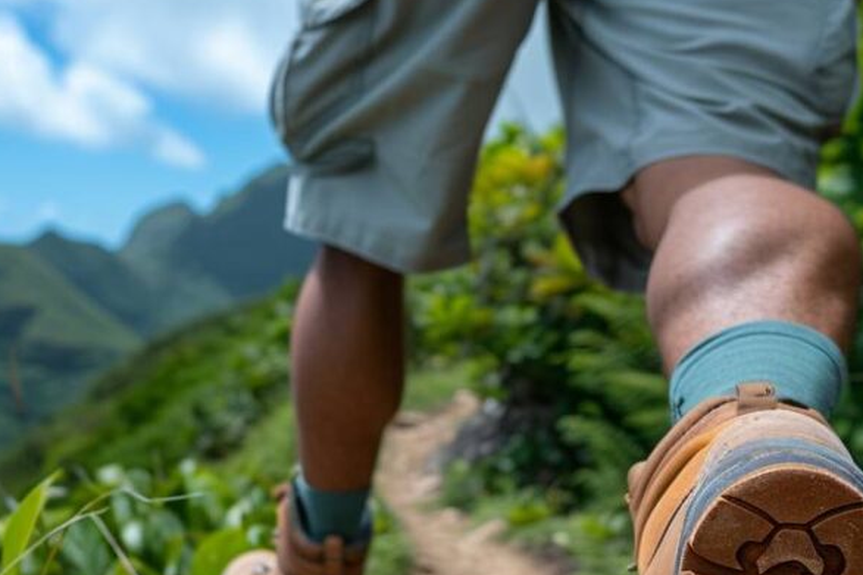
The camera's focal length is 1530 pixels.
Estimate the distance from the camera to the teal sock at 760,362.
77.2 cm.
